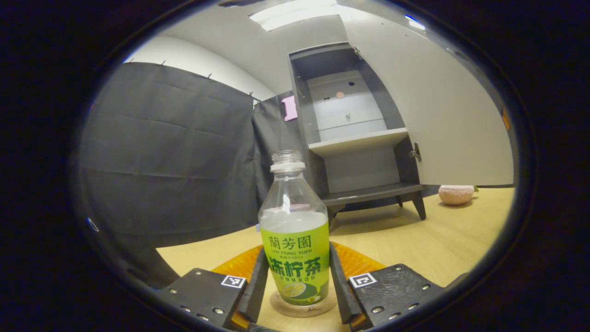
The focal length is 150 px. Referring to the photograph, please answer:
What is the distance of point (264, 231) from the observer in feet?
0.33

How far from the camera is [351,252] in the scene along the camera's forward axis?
0.325ft

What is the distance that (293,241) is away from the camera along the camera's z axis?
0.09 metres

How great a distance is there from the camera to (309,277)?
0.288 ft

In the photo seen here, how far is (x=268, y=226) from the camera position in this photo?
0.10 meters

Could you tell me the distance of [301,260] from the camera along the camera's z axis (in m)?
0.09

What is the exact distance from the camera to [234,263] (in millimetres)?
87
